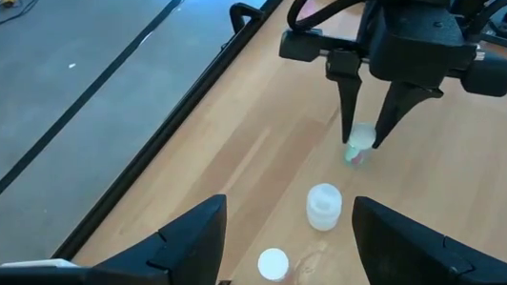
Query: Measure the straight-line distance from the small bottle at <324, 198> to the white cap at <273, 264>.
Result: 7.3 centimeters.
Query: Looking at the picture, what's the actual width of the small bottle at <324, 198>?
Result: 3.1 centimeters.
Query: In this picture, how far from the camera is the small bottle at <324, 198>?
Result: 28.0 centimeters.
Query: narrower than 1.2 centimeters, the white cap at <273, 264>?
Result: No.
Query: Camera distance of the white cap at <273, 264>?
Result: 26.1 centimeters.
